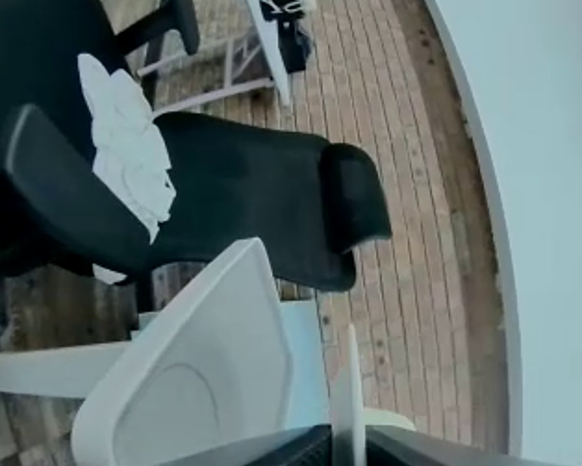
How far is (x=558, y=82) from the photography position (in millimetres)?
834

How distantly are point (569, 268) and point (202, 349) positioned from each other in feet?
3.70

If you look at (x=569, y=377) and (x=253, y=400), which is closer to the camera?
(x=253, y=400)

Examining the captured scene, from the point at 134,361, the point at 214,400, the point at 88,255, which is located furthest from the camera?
the point at 88,255

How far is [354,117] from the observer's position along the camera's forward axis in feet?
3.62

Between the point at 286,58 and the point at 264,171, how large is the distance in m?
0.61

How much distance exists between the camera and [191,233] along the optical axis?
1.999ft

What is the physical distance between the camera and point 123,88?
607 mm

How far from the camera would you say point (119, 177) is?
0.56 m

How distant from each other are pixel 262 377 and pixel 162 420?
194mm

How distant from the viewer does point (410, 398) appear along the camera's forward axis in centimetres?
82.0

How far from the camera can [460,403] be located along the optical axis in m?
0.77

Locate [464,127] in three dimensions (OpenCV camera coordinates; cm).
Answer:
(67.9, -45.8, 100.5)

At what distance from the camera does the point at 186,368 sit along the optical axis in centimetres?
18.0

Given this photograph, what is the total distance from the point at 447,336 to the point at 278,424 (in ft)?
2.60

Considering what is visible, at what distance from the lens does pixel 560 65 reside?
33.43 inches

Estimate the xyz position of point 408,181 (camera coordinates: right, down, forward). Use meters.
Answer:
(0.432, -0.206, 1.001)

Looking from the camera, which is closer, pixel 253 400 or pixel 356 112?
pixel 253 400

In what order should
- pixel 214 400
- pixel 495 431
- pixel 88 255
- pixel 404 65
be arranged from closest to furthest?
pixel 214 400 → pixel 88 255 → pixel 495 431 → pixel 404 65

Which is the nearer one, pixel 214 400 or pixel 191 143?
pixel 214 400

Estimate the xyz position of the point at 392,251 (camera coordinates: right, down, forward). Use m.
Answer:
(0.357, 0.059, 0.956)

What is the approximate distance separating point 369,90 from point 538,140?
0.69 metres

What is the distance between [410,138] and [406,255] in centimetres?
46.8
